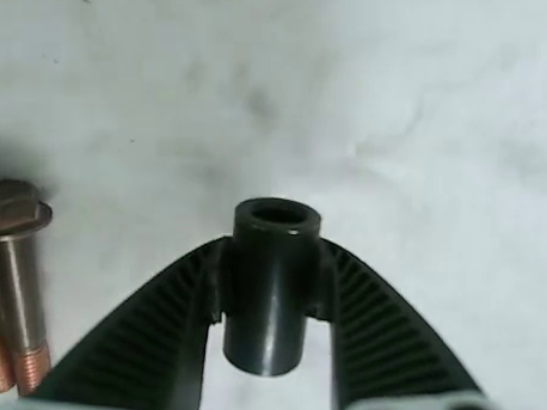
[INFO] depth reading for the black sleeve at (268, 301) (millimeters): 124
[INFO] depth reading for pixel (462, 261) (millimeters): 156
[INFO] depth reading for pixel (183, 294) (millimeters): 112
[INFO] depth reading for pixel (11, 62) (millimeters): 138
[INFO] depth reading for pixel (56, 12) (millimeters): 134
